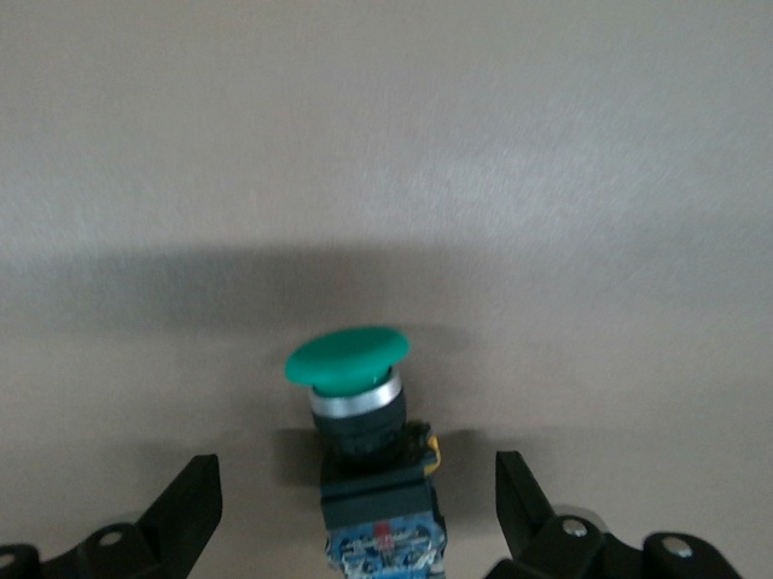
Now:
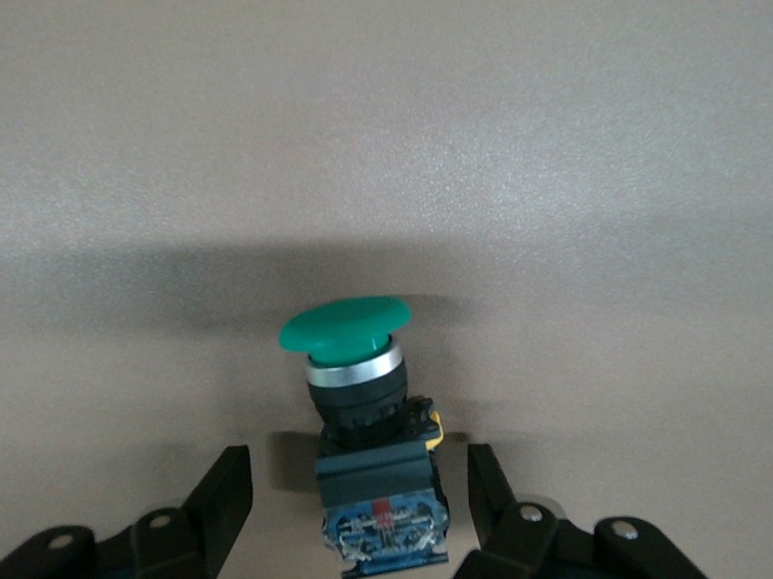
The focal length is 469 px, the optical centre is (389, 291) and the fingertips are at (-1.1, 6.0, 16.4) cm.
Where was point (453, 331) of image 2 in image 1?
[454, 339]
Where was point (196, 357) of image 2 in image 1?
[190, 357]
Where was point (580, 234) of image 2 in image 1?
[580, 239]
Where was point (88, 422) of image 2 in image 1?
[83, 421]
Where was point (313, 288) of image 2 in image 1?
[312, 293]
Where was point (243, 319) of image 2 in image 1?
[239, 320]
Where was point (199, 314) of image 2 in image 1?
[193, 316]
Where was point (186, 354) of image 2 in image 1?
[180, 354]
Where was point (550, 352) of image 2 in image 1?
[550, 354]
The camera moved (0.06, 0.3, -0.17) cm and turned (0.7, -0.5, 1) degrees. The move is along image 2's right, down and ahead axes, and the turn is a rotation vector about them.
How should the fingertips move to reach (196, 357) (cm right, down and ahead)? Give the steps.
In image 1: (190, 357)
Lens distortion: small
Corrected for the turn = (190, 357) rotated by (-0.7, 0.5, -1) degrees = (196, 366)
Shift in y = 366 - 357 = 9 px, too small to triangulate
Estimated depth ≈ 15.6 cm
Right of the camera = (x - centre x) · depth / focal length = (196 - 389) · 15.6 / 469 = -6.4 cm
Down from the camera = (y - centre y) · depth / focal length = (357 - 291) · 15.6 / 469 = 2.2 cm
From the fingertips = (right, down, depth) - fingertips = (-6.4, 2.2, 15.6) - (-1.1, 6.0, 16.4) = (-5.3, -3.8, -0.8) cm
Between the fingers? no
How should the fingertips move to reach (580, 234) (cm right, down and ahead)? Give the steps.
In image 1: (580, 239)
Lens distortion: small
Corrected for the turn = (580, 239) rotated by (-0.7, 0.5, -1) degrees = (584, 241)
Shift in y = 241 - 234 = 7 px, too small to triangulate
Estimated depth ≈ 14.7 cm
Right of the camera = (x - centre x) · depth / focal length = (580 - 389) · 14.7 / 469 = 6.0 cm
Down from the camera = (y - centre y) · depth / focal length = (234 - 291) · 14.7 / 469 = -1.8 cm
From the fingertips = (right, down, depth) - fingertips = (6.0, -1.8, 14.7) - (-1.1, 6.0, 16.4) = (7.1, -7.8, -1.7) cm
Between the fingers? no
